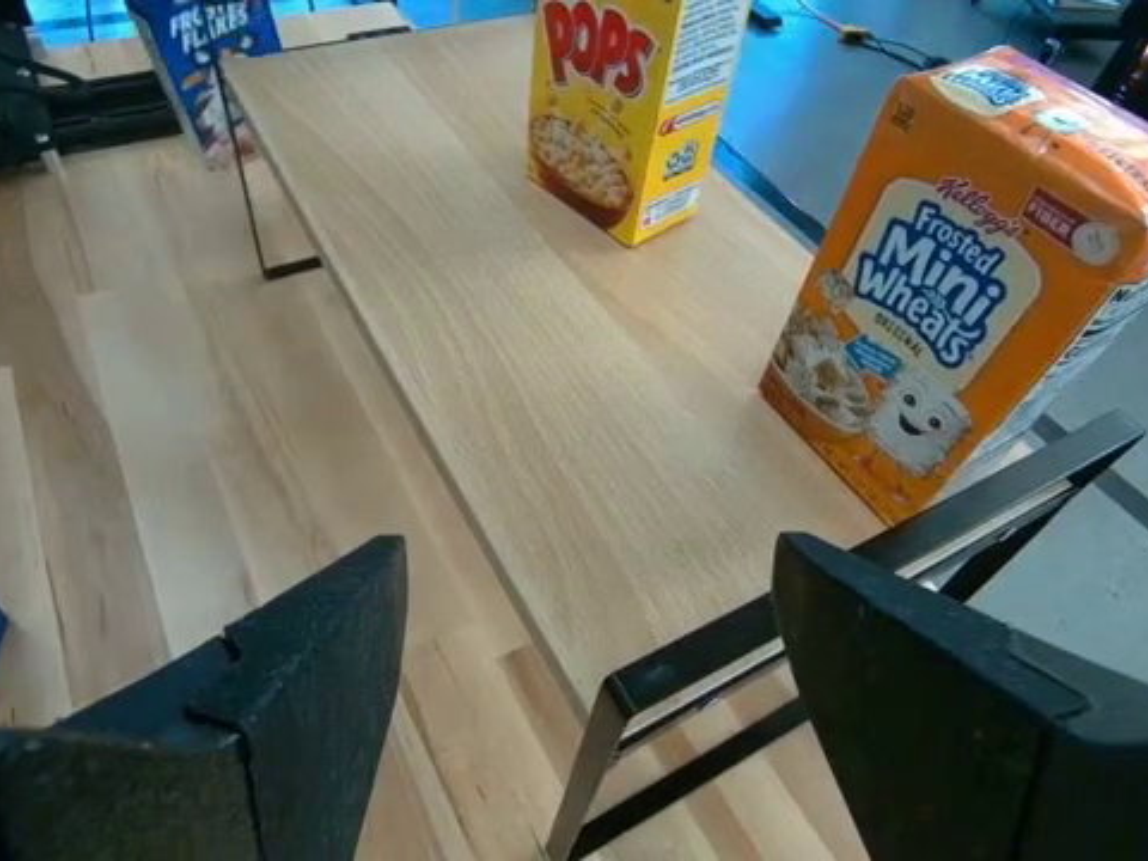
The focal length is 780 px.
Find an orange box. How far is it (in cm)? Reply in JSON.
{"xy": [1029, 211], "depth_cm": 18.2}
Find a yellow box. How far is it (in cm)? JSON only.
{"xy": [632, 56], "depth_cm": 28.3}
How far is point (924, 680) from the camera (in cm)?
7.2
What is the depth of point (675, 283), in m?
0.325
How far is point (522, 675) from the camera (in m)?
0.364
